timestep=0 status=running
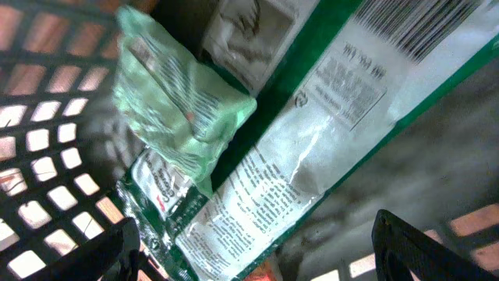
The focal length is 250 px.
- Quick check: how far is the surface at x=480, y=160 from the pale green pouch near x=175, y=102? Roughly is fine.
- Roughly 8 inches
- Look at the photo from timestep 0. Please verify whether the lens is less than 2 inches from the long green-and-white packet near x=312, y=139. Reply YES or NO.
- NO
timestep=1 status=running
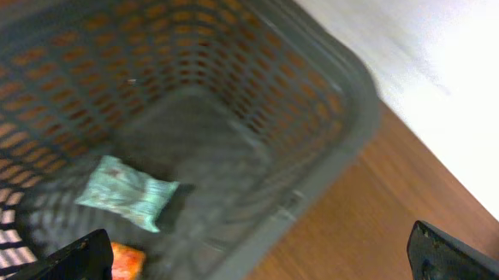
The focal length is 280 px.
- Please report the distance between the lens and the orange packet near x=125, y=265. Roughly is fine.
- Roughly 15 inches
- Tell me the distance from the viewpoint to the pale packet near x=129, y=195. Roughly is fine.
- Roughly 16 inches
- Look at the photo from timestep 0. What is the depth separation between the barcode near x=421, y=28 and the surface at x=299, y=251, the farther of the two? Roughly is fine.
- Roughly 5 inches
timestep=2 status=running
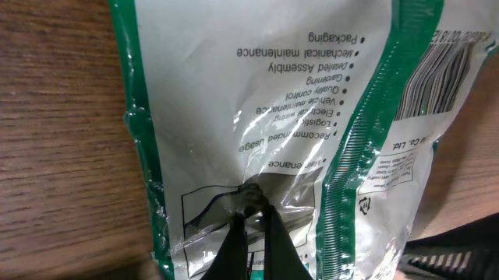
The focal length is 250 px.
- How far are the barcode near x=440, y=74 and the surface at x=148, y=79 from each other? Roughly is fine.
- Roughly 4 inches
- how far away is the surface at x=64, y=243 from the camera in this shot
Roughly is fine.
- Roughly 3 inches
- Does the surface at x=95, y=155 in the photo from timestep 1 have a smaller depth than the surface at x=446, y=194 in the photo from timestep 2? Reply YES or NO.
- NO
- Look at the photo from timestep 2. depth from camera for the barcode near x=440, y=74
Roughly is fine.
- Roughly 4 inches
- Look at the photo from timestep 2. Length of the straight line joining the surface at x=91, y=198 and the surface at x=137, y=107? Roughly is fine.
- Roughly 1 inch
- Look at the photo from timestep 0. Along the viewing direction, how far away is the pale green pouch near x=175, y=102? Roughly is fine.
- Roughly 7 inches
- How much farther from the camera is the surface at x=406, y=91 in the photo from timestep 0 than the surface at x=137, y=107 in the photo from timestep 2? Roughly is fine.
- 2 inches
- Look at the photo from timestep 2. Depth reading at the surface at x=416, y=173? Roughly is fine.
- Roughly 5 inches
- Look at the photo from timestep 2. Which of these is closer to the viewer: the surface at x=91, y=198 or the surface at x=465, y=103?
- The surface at x=91, y=198
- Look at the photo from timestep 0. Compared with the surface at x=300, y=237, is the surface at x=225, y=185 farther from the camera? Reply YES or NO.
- NO
